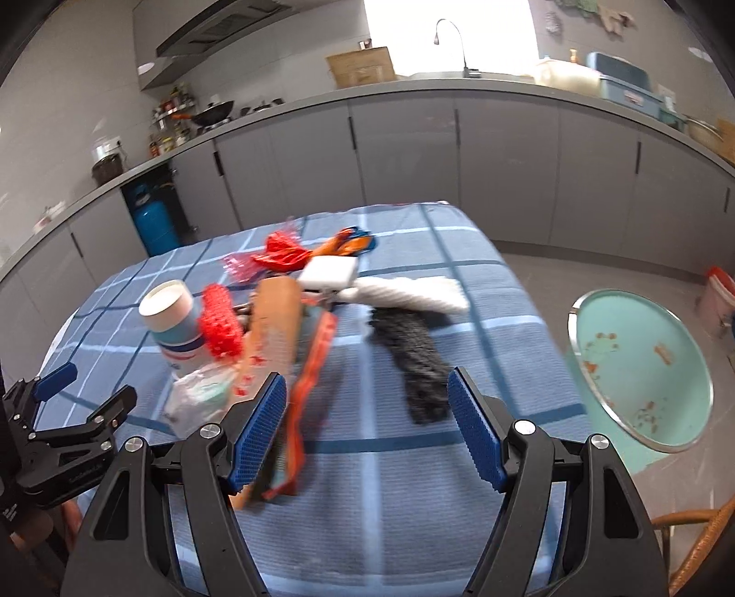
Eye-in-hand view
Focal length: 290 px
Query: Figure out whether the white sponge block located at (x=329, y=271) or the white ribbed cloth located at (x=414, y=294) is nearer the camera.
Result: The white ribbed cloth
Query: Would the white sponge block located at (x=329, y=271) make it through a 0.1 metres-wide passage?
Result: Yep
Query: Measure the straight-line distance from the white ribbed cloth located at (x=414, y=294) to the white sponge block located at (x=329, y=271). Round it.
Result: About 0.11 metres
